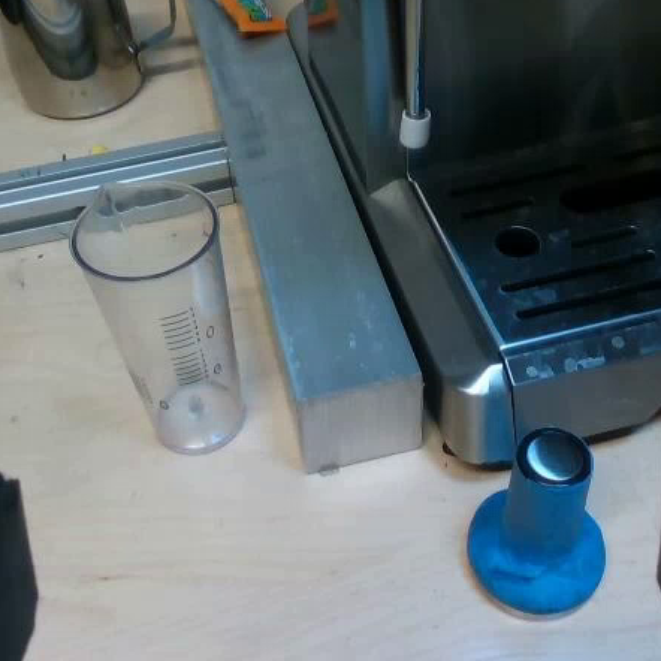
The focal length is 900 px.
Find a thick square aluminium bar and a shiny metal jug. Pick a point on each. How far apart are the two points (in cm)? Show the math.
Thick square aluminium bar: at (308, 241), depth ≈ 40.7 cm
Shiny metal jug: at (69, 33), depth ≈ 53.5 cm
Offset in the image plane ≈ 19.5 cm
Depth offset = 53.5 - 40.7 = 12.8 cm
Straight-line distance = √(offset in the image plane² + depth offset²) = √(19.5² + 12.8²) = 23.3 cm
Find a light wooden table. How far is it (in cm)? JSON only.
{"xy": [9, 392], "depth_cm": 42.7}
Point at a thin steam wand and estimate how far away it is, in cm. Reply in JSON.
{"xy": [413, 48], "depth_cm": 37.0}
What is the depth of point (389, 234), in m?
0.41
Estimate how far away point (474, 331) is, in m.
0.36
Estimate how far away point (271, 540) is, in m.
0.36
